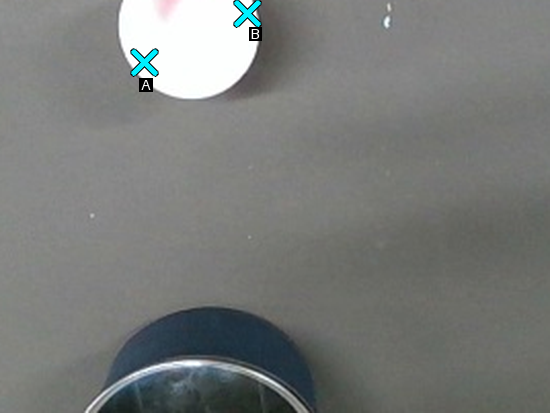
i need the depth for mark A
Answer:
45.2 centimeters.
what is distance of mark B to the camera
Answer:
43.2 centimeters.
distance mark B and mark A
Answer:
6.6 centimeters.
